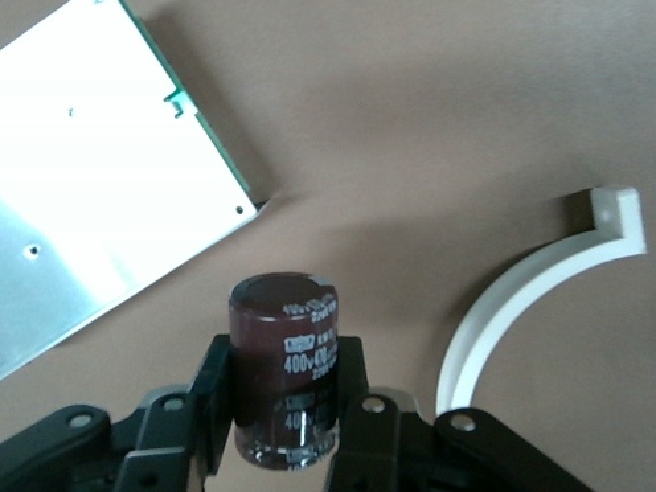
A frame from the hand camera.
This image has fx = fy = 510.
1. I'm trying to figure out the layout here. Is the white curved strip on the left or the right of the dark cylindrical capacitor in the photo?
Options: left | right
right
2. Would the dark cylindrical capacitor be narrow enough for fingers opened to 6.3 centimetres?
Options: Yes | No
Yes
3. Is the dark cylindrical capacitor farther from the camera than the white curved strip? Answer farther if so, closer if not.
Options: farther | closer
closer
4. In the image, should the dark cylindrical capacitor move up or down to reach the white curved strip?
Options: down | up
up
